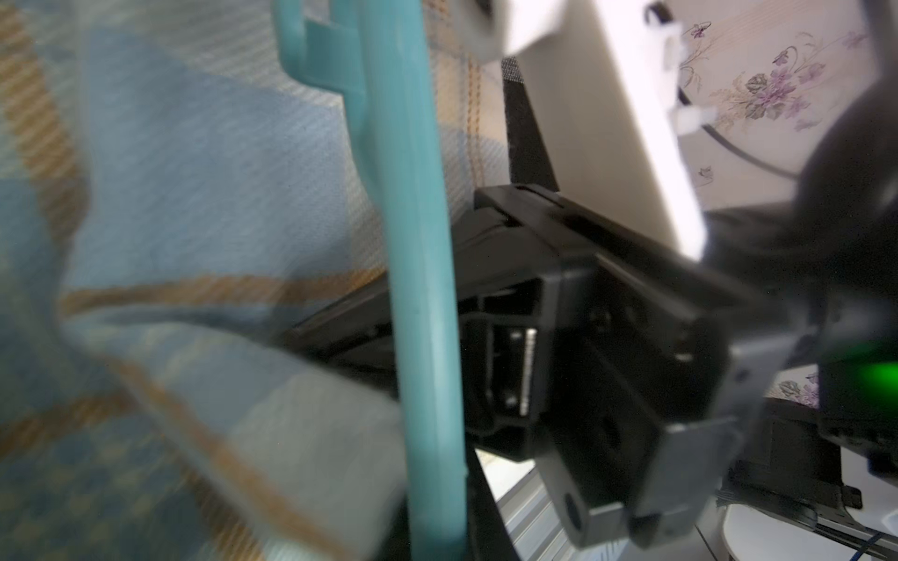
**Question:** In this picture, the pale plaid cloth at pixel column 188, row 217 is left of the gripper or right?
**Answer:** left

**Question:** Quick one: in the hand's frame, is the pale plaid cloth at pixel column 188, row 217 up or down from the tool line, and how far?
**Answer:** up: 6.7 cm

